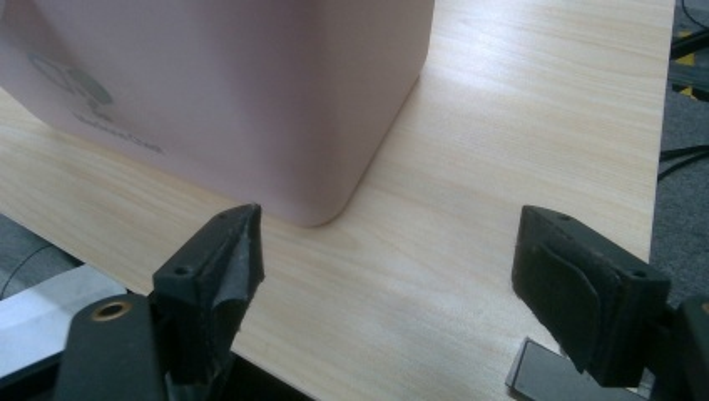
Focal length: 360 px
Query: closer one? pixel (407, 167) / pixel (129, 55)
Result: Pixel (129, 55)
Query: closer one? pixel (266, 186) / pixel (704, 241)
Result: Pixel (266, 186)
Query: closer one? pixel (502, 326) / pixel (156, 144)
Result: Pixel (502, 326)
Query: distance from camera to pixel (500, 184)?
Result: Approximately 187mm
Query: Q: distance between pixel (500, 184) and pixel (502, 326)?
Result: Approximately 72mm
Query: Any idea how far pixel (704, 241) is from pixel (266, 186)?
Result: Approximately 957mm
